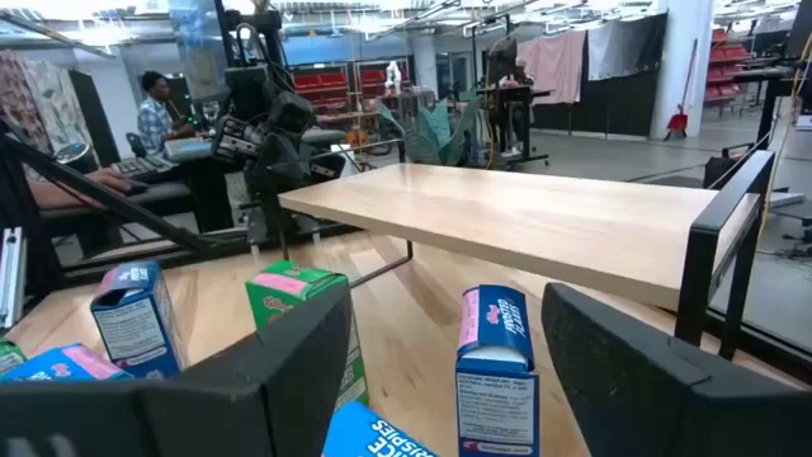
Q1. Could you tell me how far to the left or right the green box at (286, 284) is from the fingers?
(A) 10.1 centimeters to the left
(B) 10.1 centimeters to the right
A1. (A) 10.1 centimeters to the left

Q2. Horizontally speaking, is the small blue cardboard cereal box at (497, 378) right of the tool tip?
(A) Yes
(B) No
A2. (A) Yes

Q3. what's the forward distance to the green box at (286, 284) from the fingertips along the approach axis
(A) 17.3 centimeters
(B) 11.8 centimeters
(C) 8.0 centimeters
(D) 5.5 centimeters
A3. (A) 17.3 centimeters

Q4. What's the approach-axis offset to the small blue cardboard cereal box at (497, 378) from the fingertips?
(A) 4.7 centimeters
(B) 7.2 centimeters
A4. (B) 7.2 centimeters

Q5. End effector frame, image vertical: up or down toward the small blue cardboard cereal box at (497, 378)?
(A) down
(B) up
A5. (A) down

